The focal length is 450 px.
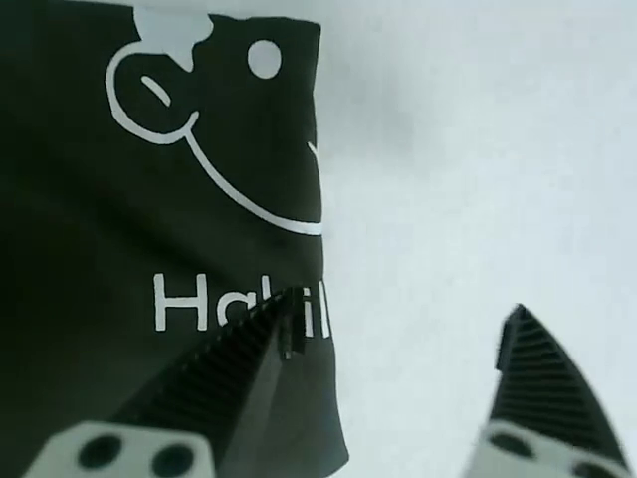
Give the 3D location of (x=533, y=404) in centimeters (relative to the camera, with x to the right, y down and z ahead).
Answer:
(4.0, 3.2, 8.7)

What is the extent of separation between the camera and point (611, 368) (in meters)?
0.208

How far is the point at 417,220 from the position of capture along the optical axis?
17.3 cm

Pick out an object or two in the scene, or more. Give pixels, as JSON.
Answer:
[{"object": "folded black shirt", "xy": [150, 199]}]

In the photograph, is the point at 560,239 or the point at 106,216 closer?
the point at 106,216

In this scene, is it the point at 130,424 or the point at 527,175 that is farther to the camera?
the point at 527,175

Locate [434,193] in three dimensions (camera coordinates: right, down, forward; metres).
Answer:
(0.041, -0.018, 0.173)

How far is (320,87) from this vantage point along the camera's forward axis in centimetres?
15.6

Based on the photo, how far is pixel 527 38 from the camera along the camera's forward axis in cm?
17.1

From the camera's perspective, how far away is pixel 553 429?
81 millimetres

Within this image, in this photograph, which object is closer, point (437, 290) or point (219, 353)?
point (219, 353)

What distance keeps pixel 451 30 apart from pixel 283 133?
0.242 feet

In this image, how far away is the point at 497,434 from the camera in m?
0.077

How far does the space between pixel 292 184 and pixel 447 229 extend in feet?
0.215

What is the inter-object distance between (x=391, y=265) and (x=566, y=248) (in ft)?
0.257

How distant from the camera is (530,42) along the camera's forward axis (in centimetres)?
17.2

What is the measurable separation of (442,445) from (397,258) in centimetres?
8.7

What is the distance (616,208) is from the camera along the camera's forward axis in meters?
0.193
